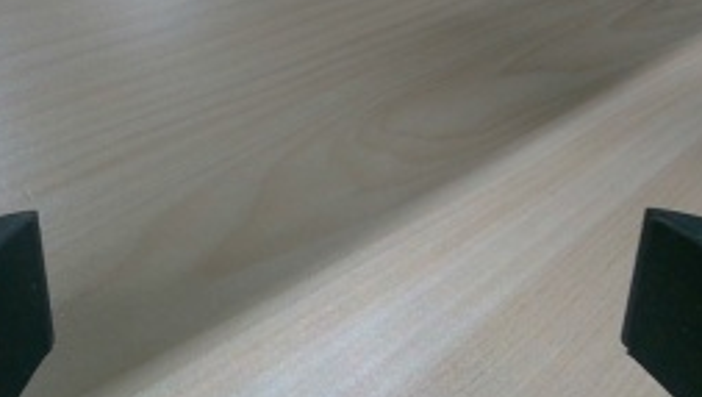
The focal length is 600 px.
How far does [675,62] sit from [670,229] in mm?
266

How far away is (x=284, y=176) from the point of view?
0.200m

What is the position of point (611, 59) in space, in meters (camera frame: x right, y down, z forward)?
(0.126, -0.068, 0.308)

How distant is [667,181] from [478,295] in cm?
10.6

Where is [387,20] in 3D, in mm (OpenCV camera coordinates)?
(17, -88, 298)

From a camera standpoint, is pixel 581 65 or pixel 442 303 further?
pixel 581 65

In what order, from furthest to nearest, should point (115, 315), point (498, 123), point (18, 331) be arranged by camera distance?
1. point (498, 123)
2. point (115, 315)
3. point (18, 331)

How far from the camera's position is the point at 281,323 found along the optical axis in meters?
0.157

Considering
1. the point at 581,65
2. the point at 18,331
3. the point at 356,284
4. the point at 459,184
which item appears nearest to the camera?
the point at 18,331

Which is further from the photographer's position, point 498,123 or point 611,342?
point 498,123

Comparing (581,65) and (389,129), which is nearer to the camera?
(389,129)

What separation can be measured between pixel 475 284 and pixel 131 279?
0.098m

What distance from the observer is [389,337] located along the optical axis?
0.527 feet

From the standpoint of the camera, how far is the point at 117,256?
16.3 cm

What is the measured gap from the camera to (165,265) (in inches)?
6.45

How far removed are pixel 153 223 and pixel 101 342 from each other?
0.138 ft

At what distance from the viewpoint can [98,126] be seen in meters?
0.202

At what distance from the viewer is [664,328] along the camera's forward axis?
0.294 feet

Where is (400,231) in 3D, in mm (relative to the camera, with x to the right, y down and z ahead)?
(15, 10, 190)

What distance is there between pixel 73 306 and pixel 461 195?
0.419 feet

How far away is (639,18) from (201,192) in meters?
0.284

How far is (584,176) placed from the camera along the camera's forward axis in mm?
230

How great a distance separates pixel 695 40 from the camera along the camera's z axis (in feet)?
1.121
